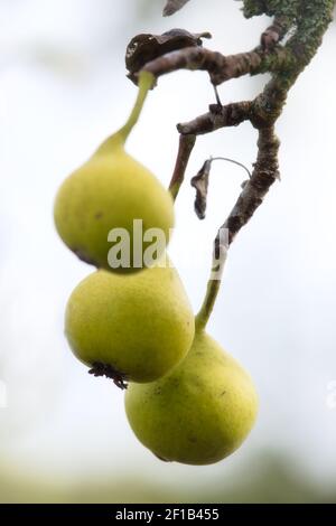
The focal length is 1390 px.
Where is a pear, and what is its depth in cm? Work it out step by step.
Position in the image: (114, 203)
Endpoints: (101, 265), (143, 75)
Span in pixels = √((143 − 101)² + (265 − 75)²) = 195 px
Real span ≈ 6.1 cm
Distance = focal length × real span / span in pixels = 1390 × 6.1 / 195 = 43.5 cm
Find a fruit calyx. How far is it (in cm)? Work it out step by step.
Position in the image: (109, 374)
Endpoints: (92, 364), (127, 384)
Span in pixels = √((127 − 92)² + (384 − 364)²) = 40 px
Real span ≈ 1.5 cm
Distance = focal length × real span / span in pixels = 1390 × 1.5 / 40 = 52.1 cm
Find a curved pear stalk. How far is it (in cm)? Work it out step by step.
Position in the image: (132, 118)
Endpoints: (104, 153), (152, 75)
Span in pixels = √((152 − 104)² + (153 − 75)²) = 92 px
Real span ≈ 3.0 cm
Distance = focal length × real span / span in pixels = 1390 × 3.0 / 92 = 45.3 cm
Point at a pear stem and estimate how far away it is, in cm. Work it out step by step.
Position in the image: (213, 280)
Endpoints: (202, 328), (225, 232)
Span in pixels = √((225 − 202)² + (328 − 232)²) = 99 px
Real span ≈ 4.1 cm
Distance = focal length × real span / span in pixels = 1390 × 4.1 / 99 = 57.6 cm
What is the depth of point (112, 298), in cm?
51.3
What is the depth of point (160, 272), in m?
0.527
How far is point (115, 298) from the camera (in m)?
0.512
